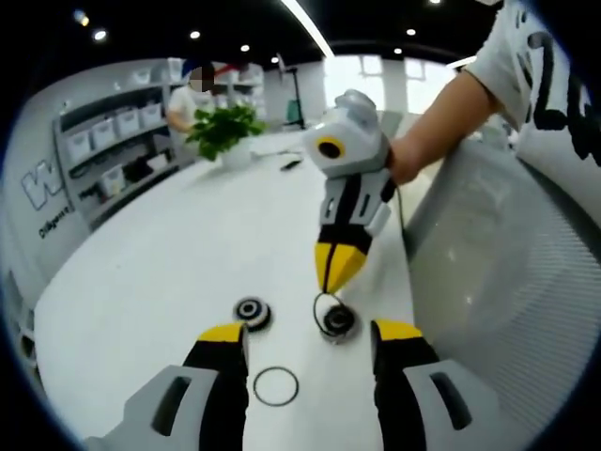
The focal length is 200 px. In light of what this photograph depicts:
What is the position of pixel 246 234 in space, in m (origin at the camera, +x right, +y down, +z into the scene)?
(-0.113, 0.007, 0.366)

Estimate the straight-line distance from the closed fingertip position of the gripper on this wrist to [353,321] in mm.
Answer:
83

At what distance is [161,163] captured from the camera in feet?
6.333

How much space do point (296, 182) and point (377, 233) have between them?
16.41 inches

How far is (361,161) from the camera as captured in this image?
178 mm

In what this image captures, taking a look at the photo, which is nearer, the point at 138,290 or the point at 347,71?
the point at 138,290

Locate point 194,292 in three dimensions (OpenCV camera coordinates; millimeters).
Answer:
(-164, 92, 252)

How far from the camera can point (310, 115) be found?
396.5cm

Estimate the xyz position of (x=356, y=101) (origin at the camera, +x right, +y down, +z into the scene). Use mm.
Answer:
(46, -119, 153)

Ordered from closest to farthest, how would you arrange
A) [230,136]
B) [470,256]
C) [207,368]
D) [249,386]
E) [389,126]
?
[207,368], [249,386], [470,256], [230,136], [389,126]

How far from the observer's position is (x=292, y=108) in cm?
180.1

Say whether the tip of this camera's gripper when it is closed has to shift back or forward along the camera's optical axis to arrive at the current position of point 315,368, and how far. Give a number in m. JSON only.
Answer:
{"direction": "forward", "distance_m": 0.044}

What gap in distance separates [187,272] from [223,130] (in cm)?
61.5

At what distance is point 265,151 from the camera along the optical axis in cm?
104.5

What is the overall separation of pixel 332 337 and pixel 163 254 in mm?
368

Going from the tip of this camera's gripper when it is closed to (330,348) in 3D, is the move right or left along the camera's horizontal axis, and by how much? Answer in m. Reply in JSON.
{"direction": "right", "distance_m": 0.021}

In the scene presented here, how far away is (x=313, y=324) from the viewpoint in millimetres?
203

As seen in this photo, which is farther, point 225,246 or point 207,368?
point 225,246

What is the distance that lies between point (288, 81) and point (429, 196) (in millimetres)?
4439

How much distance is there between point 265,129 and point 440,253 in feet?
2.506

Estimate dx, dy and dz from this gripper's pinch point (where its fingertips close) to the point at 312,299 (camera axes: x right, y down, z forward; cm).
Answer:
(0.4, 2.5, 11.7)

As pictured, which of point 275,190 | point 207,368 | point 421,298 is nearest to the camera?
point 207,368

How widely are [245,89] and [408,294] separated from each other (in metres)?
4.341

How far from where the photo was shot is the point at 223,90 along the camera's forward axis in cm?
266.2

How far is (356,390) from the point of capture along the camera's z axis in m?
0.135

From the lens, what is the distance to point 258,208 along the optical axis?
450 millimetres

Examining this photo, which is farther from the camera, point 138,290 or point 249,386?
point 138,290
